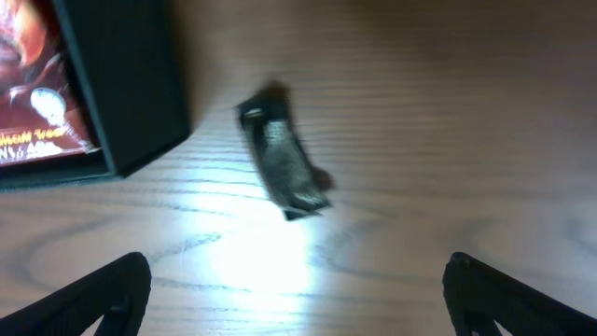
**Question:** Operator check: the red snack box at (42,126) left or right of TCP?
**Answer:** Left, I think.

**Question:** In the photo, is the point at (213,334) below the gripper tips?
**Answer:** Yes.

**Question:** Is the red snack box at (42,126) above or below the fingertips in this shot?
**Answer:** In the shot, the red snack box at (42,126) is above the fingertips.

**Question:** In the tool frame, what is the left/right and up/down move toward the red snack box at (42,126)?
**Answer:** Go 9.2 centimeters left and 3.9 centimeters up.

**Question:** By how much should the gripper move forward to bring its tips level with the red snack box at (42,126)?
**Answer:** 3.3 centimeters from the fingertips.

